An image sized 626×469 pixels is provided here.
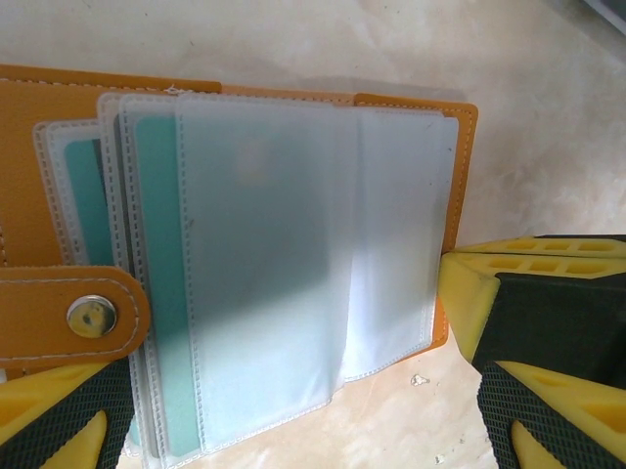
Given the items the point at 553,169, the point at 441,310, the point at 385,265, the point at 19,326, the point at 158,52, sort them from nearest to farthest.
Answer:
1. the point at 19,326
2. the point at 158,52
3. the point at 385,265
4. the point at 441,310
5. the point at 553,169

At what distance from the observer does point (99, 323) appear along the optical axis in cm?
8.2

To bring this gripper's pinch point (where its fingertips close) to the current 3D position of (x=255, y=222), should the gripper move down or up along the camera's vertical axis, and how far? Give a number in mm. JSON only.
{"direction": "up", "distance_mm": 38}

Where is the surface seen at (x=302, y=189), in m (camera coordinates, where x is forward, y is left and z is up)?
(0.108, 0.001, 0.014)

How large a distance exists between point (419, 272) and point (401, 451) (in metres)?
0.094

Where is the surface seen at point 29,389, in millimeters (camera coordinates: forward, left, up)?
(73, 53, -29)

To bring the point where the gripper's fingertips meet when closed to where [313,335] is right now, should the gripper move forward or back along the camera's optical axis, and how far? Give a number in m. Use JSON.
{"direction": "forward", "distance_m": 0.026}

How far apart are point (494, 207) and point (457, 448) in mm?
127

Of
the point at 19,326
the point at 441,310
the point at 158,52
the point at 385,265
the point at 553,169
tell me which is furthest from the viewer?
the point at 553,169

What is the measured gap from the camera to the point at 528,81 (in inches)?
6.78

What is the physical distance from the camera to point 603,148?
0.212 m

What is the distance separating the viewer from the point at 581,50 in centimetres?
18.6

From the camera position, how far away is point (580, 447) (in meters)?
0.062

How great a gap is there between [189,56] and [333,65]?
0.152 ft

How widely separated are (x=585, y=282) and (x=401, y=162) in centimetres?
6.4

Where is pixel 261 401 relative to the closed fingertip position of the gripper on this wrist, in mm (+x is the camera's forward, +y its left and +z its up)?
(22, 14, -15)

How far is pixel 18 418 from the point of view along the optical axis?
63 mm

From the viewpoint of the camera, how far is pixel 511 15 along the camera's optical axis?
15.9 cm

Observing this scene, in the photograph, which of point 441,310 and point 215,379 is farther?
point 441,310

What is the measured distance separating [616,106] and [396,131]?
0.555 ft

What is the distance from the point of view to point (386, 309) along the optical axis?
0.458 feet

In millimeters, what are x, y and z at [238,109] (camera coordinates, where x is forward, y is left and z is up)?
(94, 17, 31)

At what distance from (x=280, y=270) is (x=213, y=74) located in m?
0.059

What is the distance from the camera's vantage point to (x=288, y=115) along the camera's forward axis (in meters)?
0.102

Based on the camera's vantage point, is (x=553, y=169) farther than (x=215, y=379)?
Yes

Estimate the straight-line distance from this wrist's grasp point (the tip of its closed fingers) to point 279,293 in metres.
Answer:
0.026

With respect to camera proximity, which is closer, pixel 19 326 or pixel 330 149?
pixel 19 326
